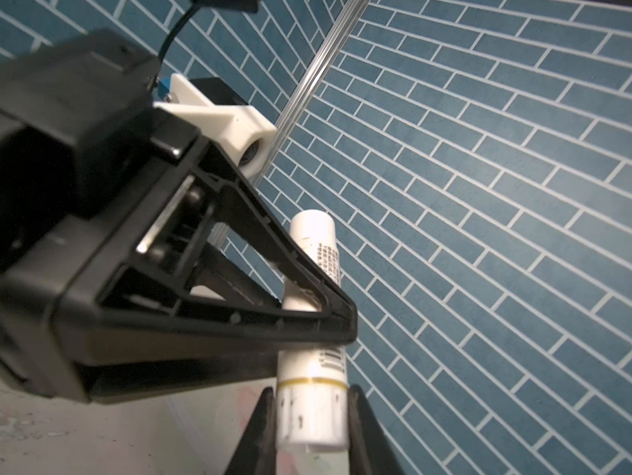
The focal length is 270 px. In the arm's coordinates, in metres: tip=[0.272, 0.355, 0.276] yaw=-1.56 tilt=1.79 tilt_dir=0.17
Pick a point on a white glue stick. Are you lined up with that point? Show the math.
White glue stick: at (312, 393)
Where the gripper would land if lowered straight down: (305, 400)
Offset right in the picture ≈ -0.003 m
Offset up in the picture ≈ -0.009 m, ignoring height (the point only appears above the landing spot because of the viewpoint)
Picture right, in the arm's axes = (cos(yaw), sin(yaw)) = (cos(-1.56), sin(-1.56)) = (0.011, -1.000)
Picture up, in the arm's axes = (-sin(yaw), cos(yaw)) = (1.000, 0.011)
Move = offset right × picture right + offset up × picture up = -0.003 × (0.011, -1.000) + (-0.009) × (1.000, 0.011) = (-0.009, 0.003) m
Goal = tip + move = (0.272, 0.355) + (-0.009, 0.003) = (0.263, 0.358) m
Distance to move = √((-0.009)² + 0.003²) = 0.009 m
Lined up (within 0.02 m)? 0.009 < 0.02, so yes
